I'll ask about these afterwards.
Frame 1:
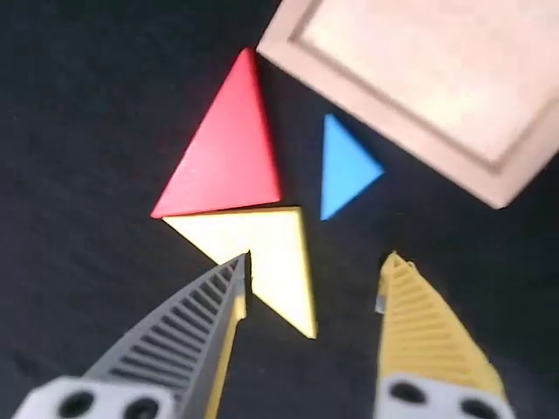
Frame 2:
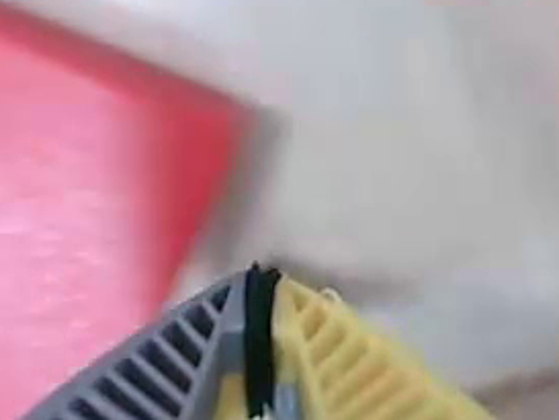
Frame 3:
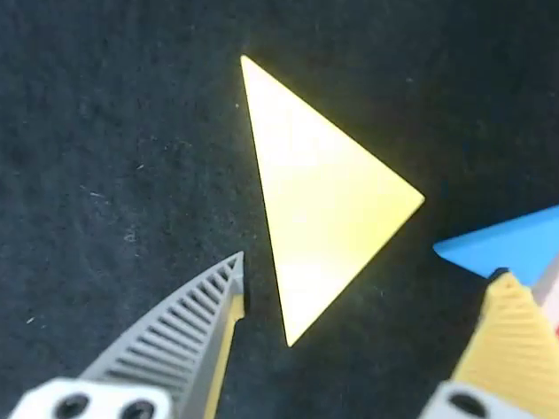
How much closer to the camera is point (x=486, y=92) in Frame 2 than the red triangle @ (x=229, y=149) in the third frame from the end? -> 77 millimetres
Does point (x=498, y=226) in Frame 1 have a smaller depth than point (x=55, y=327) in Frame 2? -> Nope
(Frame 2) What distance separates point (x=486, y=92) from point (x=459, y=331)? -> Approximately 34 millimetres
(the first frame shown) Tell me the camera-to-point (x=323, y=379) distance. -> Approximately 217 millimetres
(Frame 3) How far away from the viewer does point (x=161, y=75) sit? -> Approximately 115 millimetres
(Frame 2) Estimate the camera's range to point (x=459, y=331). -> Approximately 125 millimetres
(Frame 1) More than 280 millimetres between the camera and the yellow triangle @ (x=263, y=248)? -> Nope
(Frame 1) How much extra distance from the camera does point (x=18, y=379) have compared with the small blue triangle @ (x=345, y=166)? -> Approximately 100 millimetres
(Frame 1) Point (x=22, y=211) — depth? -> Approximately 229 millimetres
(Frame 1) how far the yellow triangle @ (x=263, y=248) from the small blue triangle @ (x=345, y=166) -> Approximately 58 millimetres
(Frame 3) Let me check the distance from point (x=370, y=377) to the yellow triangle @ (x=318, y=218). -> Approximately 70 millimetres
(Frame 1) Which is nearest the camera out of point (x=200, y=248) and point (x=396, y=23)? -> Point (x=396, y=23)
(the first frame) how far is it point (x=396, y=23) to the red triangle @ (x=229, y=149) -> Approximately 87 millimetres
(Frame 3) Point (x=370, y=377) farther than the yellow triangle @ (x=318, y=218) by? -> Approximately 27 millimetres
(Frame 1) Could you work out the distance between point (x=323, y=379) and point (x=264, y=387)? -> Approximately 36 millimetres
